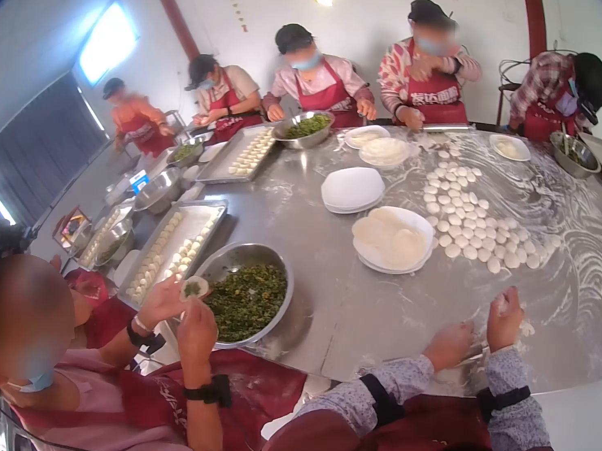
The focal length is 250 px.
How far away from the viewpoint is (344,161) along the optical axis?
0.859 m

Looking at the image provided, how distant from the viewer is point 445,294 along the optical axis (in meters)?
0.454

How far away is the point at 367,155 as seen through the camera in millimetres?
784

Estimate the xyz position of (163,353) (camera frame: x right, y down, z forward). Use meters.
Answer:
(-0.475, 0.433, 0.678)

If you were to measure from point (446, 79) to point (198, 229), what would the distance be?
116.1cm

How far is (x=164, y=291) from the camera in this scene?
48.7 centimetres

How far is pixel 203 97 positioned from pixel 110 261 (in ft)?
3.790

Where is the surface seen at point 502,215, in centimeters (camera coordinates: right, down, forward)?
(53.6, -3.2, 50.6)

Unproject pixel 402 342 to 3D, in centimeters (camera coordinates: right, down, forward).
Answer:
(20.1, 23.1, 42.6)

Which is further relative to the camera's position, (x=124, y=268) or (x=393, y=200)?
(x=124, y=268)

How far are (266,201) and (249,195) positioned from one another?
0.371 ft

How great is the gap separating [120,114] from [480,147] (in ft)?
7.084

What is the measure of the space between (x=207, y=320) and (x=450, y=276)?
1.666ft

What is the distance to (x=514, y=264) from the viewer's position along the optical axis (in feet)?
1.363

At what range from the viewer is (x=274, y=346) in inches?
20.09

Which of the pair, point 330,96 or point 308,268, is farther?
point 330,96

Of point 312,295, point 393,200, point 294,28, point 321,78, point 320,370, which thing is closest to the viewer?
point 320,370

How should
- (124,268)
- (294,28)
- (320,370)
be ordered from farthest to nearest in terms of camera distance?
(124,268)
(294,28)
(320,370)

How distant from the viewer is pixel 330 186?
0.728 meters

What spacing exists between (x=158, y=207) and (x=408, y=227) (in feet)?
3.460

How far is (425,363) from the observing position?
0.296 metres

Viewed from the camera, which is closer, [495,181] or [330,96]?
[495,181]

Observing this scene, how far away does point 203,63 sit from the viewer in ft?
3.762
